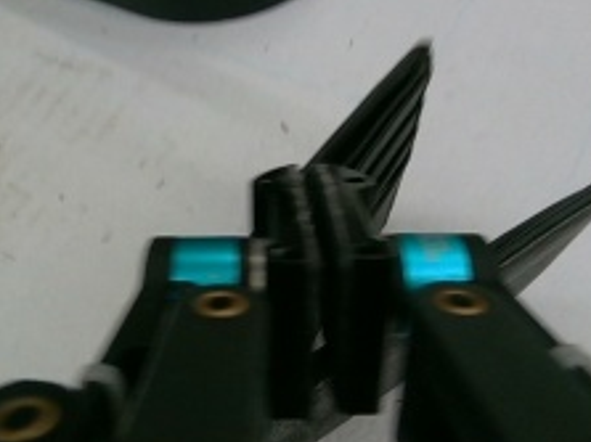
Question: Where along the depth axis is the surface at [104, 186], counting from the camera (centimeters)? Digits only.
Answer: 24.5

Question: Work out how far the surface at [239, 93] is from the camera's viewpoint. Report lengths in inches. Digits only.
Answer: 10.5

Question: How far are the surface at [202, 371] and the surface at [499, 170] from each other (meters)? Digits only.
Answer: 0.197

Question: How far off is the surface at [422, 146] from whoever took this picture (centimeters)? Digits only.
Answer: 24.3

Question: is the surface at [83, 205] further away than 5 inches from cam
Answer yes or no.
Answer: yes

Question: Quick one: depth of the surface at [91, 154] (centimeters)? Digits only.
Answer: 25.5

